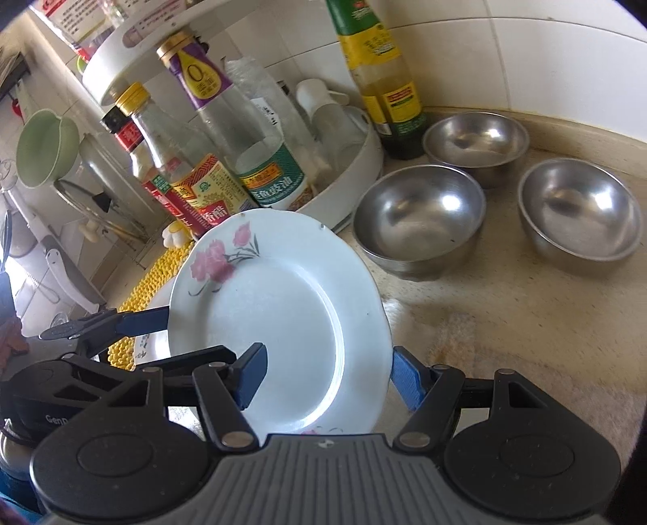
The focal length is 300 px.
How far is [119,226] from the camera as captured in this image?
45.7 centimetres

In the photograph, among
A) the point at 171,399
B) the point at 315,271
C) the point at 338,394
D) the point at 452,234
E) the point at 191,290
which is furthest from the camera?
the point at 452,234

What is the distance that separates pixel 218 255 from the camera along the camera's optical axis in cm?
19.3

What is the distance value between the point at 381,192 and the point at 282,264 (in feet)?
0.44

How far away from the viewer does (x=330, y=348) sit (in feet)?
0.49

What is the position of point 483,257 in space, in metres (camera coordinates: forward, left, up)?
(0.238, -0.137, 0.019)

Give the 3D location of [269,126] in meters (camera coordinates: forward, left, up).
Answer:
(0.252, 0.051, 0.141)

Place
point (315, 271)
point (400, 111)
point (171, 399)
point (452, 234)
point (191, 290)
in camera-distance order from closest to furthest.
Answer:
point (171, 399) → point (315, 271) → point (191, 290) → point (452, 234) → point (400, 111)

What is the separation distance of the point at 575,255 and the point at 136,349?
1.582 ft

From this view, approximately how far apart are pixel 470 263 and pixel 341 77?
0.34m

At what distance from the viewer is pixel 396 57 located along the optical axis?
25.7 centimetres

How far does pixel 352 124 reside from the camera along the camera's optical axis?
0.34m

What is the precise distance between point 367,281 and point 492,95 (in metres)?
0.31

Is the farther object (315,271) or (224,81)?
(224,81)

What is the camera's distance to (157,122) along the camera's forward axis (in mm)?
224

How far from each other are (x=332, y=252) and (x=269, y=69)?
47.8 cm

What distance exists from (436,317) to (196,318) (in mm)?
181

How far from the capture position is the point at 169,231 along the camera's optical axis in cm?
45.6

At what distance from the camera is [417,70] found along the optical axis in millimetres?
306

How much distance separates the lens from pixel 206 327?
7.81 inches

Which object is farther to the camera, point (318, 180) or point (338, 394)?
point (318, 180)

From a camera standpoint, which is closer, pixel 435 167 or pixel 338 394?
pixel 338 394

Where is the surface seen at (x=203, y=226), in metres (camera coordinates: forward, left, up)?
(0.350, 0.151, 0.065)
